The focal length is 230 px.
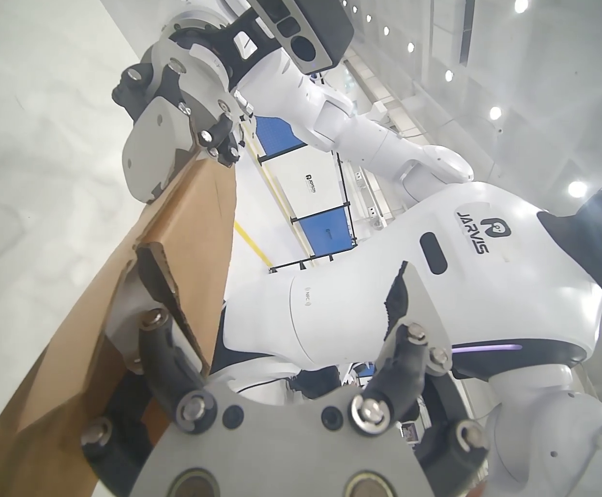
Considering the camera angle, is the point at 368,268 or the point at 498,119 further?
the point at 498,119

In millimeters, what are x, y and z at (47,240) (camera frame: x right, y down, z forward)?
(-293, -10, 232)

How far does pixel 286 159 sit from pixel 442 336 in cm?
393.3

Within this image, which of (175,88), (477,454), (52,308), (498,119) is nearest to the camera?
(477,454)

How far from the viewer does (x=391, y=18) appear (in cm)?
538.2

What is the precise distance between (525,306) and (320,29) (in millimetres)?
343

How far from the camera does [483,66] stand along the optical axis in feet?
13.424

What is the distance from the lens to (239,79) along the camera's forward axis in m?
0.205

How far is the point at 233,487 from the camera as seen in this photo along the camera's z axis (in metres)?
0.042

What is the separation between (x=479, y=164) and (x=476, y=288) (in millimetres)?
6006

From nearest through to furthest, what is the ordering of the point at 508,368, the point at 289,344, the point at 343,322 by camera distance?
the point at 508,368 < the point at 343,322 < the point at 289,344

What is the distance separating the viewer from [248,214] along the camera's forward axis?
8.378 ft

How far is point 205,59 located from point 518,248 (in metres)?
0.389

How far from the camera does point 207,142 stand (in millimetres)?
144

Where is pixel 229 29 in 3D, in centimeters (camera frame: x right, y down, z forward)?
(-5.6, -17.4, 17.5)

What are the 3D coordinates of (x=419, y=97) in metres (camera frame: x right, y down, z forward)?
(2.898, -3.689, 5.725)

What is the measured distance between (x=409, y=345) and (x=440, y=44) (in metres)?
6.849

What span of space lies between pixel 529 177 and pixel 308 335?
547.2 cm

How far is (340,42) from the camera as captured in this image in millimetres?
143

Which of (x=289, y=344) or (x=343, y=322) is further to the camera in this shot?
(x=289, y=344)

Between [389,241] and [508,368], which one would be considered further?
[389,241]

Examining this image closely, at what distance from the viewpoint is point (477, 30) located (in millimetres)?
3889

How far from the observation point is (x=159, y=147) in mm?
118
